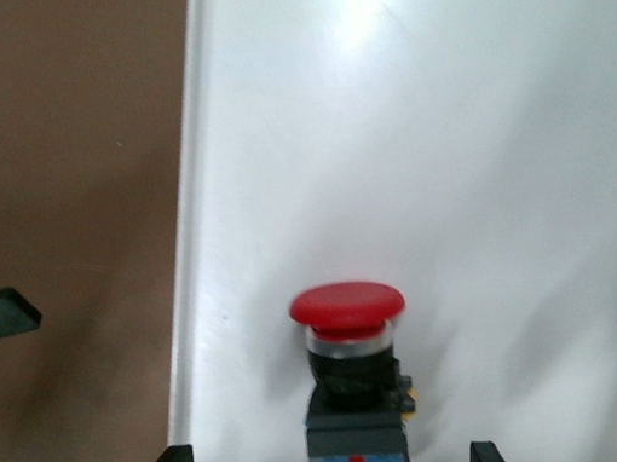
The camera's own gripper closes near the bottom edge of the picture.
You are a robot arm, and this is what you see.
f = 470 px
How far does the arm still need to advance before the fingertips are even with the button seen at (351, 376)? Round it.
approx. 3 in
